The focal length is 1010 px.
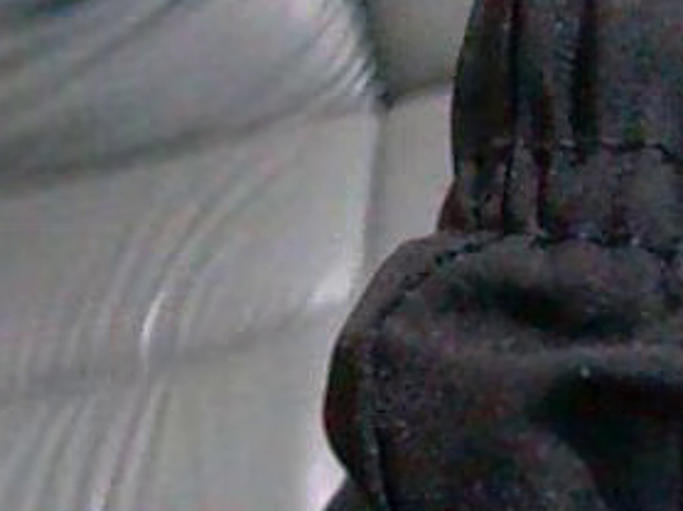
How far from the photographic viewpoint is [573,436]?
2.49 inches

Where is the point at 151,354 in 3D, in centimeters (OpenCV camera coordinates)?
(-11.9, 6.4, 65.0)

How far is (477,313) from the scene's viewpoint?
7.2 cm

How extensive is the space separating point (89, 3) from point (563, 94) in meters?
0.80

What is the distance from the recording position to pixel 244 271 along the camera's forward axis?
0.69 m

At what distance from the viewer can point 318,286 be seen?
65.4 centimetres

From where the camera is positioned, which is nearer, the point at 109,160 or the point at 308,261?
the point at 308,261

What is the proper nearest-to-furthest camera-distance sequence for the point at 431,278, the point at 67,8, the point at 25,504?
the point at 431,278 → the point at 25,504 → the point at 67,8

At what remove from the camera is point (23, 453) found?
1.950ft

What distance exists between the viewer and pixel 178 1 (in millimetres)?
830

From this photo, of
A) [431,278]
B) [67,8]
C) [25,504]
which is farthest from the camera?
[67,8]

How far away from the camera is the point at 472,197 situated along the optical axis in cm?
8.1

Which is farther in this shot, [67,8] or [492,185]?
[67,8]

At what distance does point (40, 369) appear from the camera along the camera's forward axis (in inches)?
26.23

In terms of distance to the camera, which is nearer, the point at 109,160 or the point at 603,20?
the point at 603,20

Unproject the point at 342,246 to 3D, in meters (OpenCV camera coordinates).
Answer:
(0.002, -0.005, 0.682)

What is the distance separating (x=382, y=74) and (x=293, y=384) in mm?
354

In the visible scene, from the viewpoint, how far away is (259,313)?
2.126 ft

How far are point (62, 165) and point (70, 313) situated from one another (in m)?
0.20

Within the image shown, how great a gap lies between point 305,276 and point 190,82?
0.25m

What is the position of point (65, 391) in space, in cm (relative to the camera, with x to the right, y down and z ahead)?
(-17.0, 8.6, 64.4)

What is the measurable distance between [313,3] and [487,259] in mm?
796
